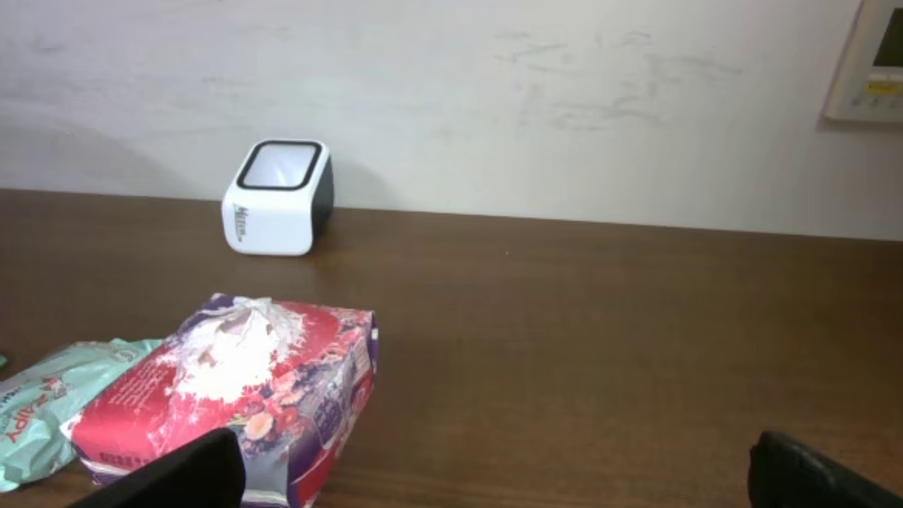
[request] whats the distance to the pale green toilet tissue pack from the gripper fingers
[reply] 324 mm
